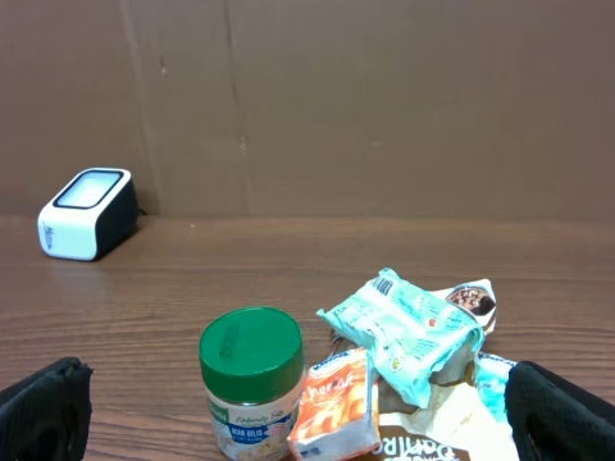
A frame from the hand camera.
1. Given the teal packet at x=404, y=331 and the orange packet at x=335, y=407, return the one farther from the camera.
The teal packet
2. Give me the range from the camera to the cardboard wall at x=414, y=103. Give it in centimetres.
Around 54.9 centimetres
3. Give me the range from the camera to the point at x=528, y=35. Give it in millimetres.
Around 500 millimetres
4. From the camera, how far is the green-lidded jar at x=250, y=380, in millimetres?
Around 236 millimetres
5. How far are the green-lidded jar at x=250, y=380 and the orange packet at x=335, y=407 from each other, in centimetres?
Around 5.3 centimetres
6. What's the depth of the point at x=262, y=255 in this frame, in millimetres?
Around 529 millimetres
